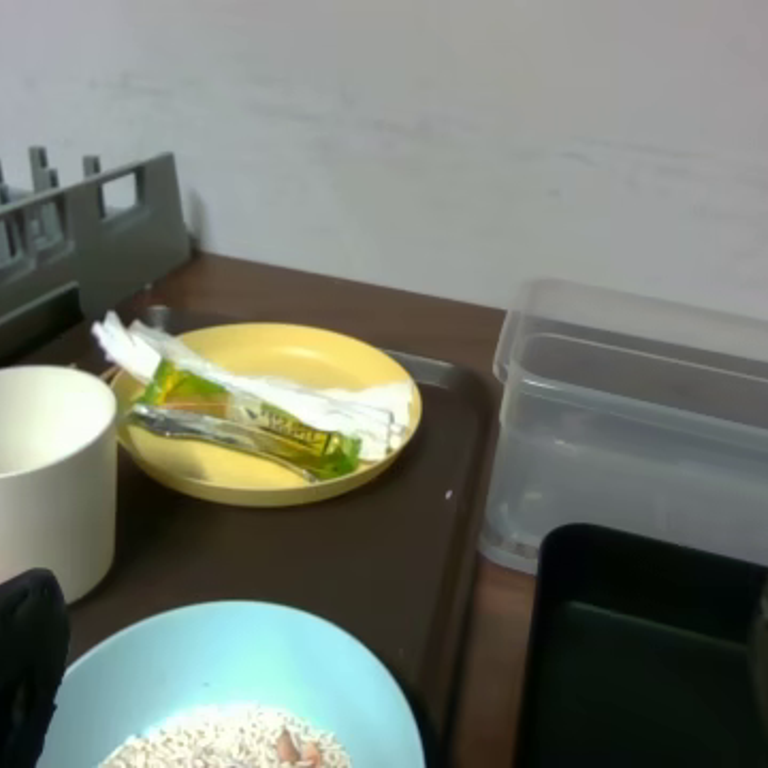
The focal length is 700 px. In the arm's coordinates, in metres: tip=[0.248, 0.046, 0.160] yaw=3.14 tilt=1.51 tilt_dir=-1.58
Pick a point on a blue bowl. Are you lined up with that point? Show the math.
Blue bowl: pixel (235, 662)
Going straight down, the gripper lands: below the picture
Offset right in the picture ≈ -0.052 m
Offset up in the picture ≈ 0.104 m
Picture right, in the arm's axes = (cos(yaw), sin(yaw)) = (cos(3.14), sin(3.14)) = (-1.000, 0.002)
Picture up, in the arm's axes = (-sin(yaw), cos(yaw)) = (-0.002, -1.000)
Move = offset right * picture right + offset up * picture up = -0.052 * (-1.000, 0.002) + 0.104 * (-0.002, -1.000) = (0.052, -0.104) m
Target = tip + move = (0.248, 0.046) + (0.052, -0.104) = (0.300, -0.058) m
Distance to move = sqrt(0.052^2 + (-0.104)^2) = 0.116 m
Lined up (within 0.02 m)? 0.116 >= 0.02, so no
